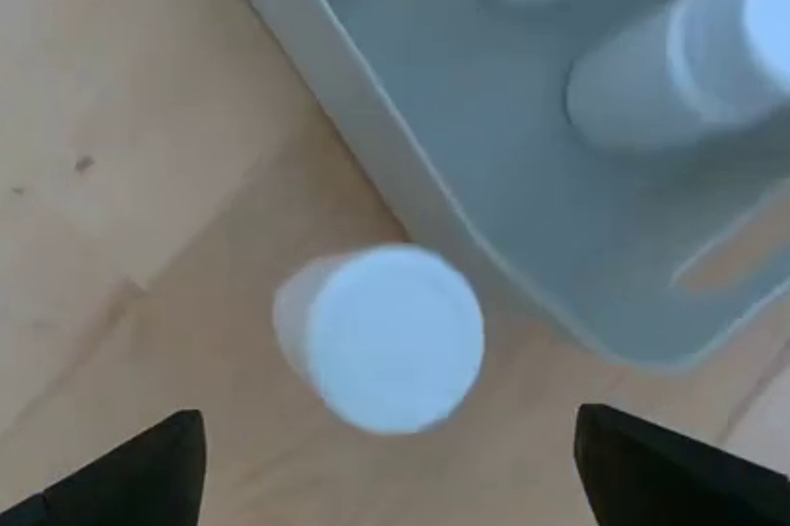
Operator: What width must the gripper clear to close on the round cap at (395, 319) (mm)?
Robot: ~36 mm
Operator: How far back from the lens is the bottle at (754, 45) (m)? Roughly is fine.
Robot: ~0.15 m
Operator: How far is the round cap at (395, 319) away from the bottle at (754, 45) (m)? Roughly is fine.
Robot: ~0.11 m
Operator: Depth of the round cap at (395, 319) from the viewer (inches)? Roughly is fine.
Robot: ~5 in
